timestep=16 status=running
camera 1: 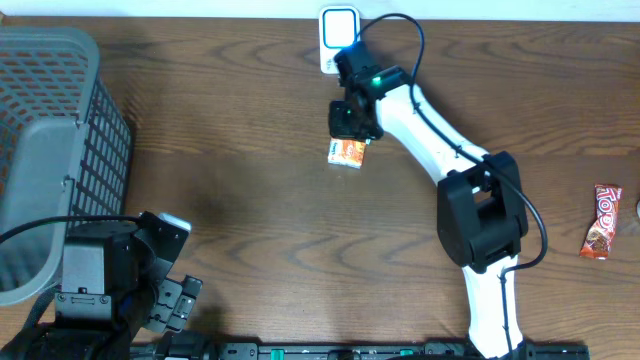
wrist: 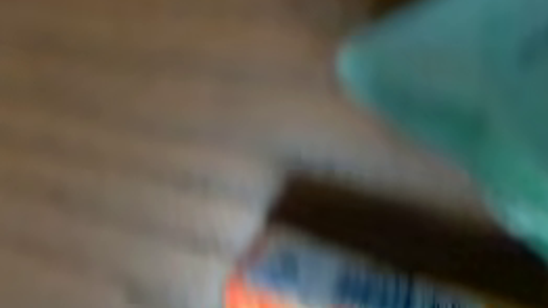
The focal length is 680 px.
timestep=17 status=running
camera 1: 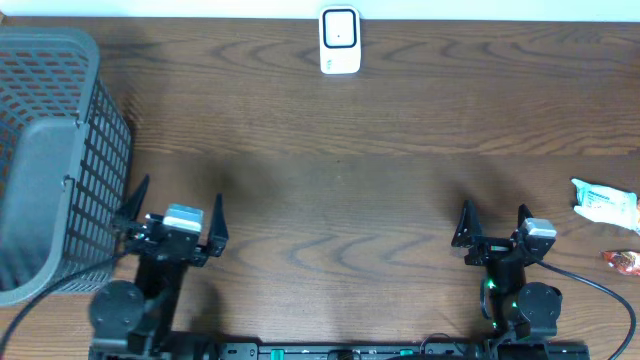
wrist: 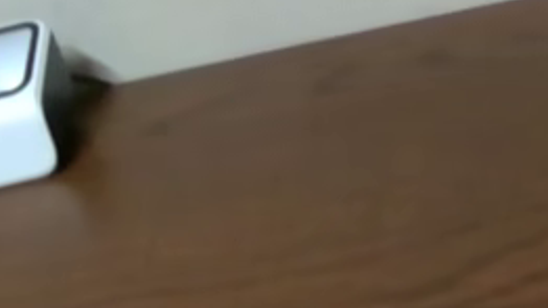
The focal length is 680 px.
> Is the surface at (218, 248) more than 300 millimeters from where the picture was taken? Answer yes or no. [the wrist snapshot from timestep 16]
No
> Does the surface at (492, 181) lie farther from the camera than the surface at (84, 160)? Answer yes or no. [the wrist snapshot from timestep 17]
No
